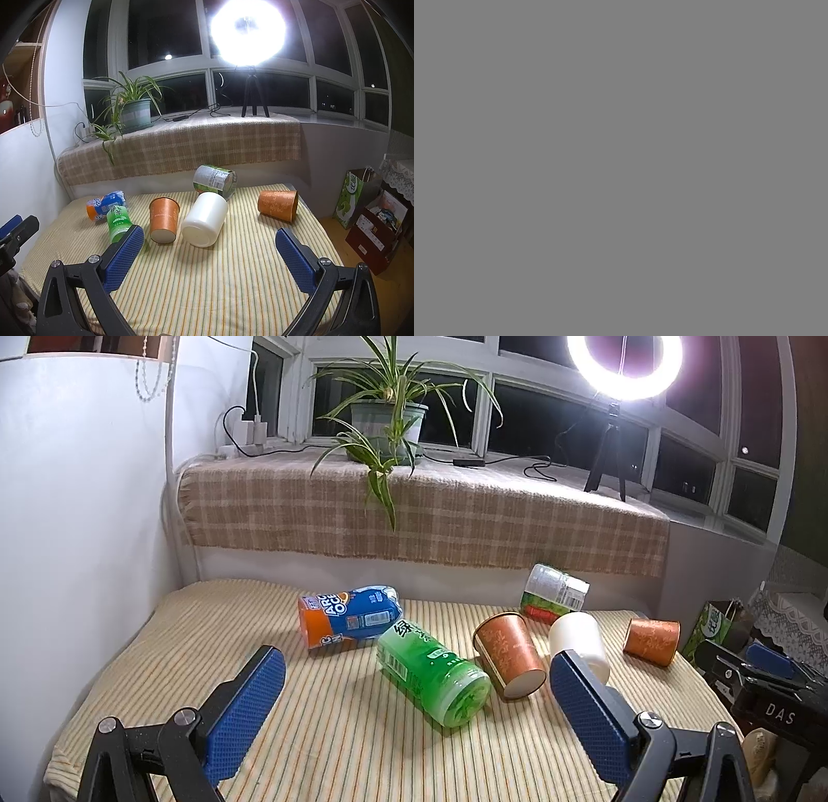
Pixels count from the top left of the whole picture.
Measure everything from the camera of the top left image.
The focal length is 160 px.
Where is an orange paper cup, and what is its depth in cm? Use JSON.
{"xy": [163, 220], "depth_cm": 29.6}
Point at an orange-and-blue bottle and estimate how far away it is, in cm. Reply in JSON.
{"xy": [103, 204], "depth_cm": 36.4}
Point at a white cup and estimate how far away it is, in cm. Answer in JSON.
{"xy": [206, 220], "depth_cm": 27.3}
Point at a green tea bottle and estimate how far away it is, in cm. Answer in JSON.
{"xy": [118, 223], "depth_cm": 27.4}
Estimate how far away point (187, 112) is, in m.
1.110
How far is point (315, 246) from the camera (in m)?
0.241
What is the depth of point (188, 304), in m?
0.185
